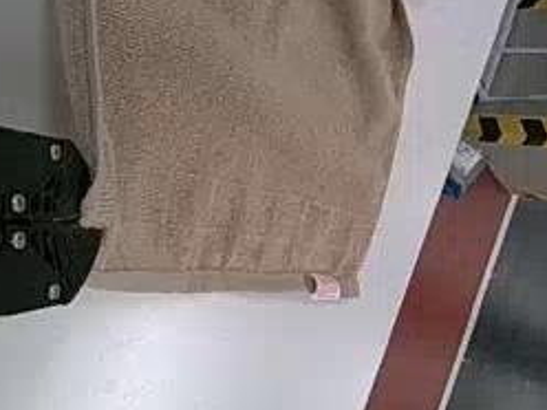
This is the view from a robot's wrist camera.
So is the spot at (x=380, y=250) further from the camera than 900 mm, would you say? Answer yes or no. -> no
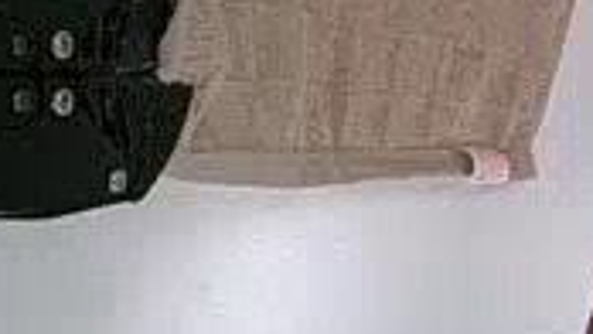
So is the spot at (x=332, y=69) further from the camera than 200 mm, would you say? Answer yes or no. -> yes
